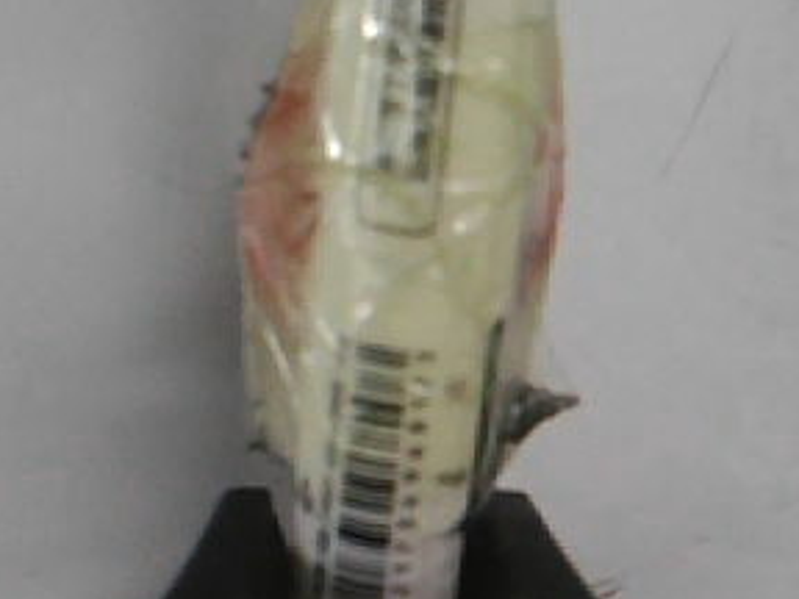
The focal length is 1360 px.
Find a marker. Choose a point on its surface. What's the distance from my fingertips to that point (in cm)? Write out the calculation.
Where the fingertips would meet: pixel (374, 591), depth ≈ 11.6 cm
Marker: pixel (406, 153), depth ≈ 9.4 cm
Ahead = object depth − fingertip depth = 9.4 − 11.6 = -2.2 cm
Right of the fingertips ≈ 0.2 cm
Down from the fingertips ≈ -3.6 cm
Total distance = √(ahead² + right² + down²) = √((-2.2)² + 0.2² + (-3.6)²) = 4.2 cm
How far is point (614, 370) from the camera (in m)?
0.149
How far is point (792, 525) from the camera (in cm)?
15.6
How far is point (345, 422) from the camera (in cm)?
10.0
